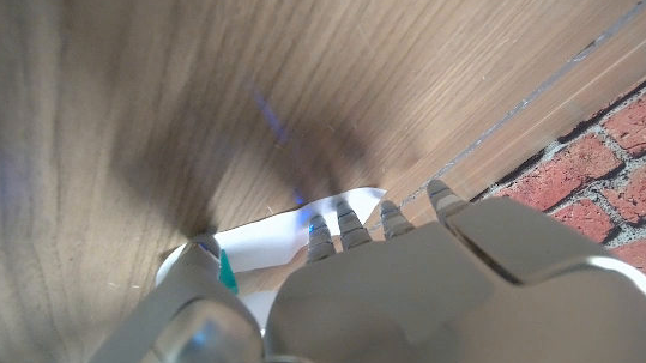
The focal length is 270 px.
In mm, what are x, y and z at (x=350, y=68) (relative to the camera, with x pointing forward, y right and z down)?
(106, 11, -41)

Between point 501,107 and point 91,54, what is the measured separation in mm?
243

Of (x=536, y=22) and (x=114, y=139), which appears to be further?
(x=536, y=22)

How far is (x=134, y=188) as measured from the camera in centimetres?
10.4

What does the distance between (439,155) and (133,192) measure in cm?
21.5

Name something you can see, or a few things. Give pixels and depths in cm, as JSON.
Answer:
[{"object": "paper", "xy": [295, 223], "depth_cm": 19.3}]

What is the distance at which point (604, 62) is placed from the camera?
234 mm

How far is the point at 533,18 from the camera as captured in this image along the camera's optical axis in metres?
0.134

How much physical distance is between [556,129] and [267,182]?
40.6cm

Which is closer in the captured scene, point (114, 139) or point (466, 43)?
point (114, 139)

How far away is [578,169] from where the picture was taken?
394mm

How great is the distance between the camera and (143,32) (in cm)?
6.6

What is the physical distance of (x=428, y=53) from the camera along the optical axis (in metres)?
0.119

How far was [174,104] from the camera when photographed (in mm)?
84

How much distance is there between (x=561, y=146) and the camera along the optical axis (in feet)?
1.332

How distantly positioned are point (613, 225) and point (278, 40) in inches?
20.30

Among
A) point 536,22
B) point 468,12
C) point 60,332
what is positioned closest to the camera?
point 468,12

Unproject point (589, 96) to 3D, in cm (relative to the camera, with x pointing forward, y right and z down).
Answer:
(29.7, 29.9, -8.8)
